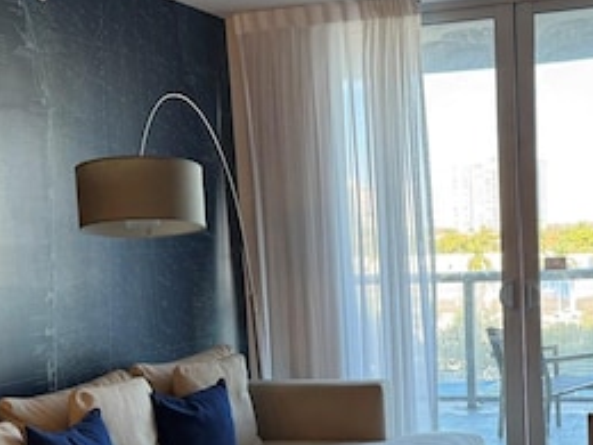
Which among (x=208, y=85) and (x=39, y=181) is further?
(x=208, y=85)

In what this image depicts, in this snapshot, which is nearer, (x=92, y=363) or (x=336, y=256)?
(x=92, y=363)

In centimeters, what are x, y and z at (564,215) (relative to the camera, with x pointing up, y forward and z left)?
(4, 504, -141)

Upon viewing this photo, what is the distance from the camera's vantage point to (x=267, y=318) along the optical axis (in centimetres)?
561

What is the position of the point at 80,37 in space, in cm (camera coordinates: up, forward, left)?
(79, 457, 92)

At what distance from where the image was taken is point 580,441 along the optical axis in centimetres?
509

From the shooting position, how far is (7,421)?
356 centimetres

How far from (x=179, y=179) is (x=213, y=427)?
1.06 meters

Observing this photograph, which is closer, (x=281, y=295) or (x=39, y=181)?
(x=39, y=181)

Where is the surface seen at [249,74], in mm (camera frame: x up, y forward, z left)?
(809, 5630, 242)

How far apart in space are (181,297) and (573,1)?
2522 mm

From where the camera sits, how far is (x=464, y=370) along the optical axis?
5.30m

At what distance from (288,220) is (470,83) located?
126 centimetres

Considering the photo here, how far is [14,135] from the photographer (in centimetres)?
413

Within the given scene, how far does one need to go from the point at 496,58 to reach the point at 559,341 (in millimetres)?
1543

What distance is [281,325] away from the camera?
18.4ft

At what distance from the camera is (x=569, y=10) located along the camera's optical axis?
5.04 m

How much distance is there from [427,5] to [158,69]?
1.45 metres

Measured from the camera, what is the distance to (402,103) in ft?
17.3

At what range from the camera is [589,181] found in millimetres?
4975

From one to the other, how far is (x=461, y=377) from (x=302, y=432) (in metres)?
1.14
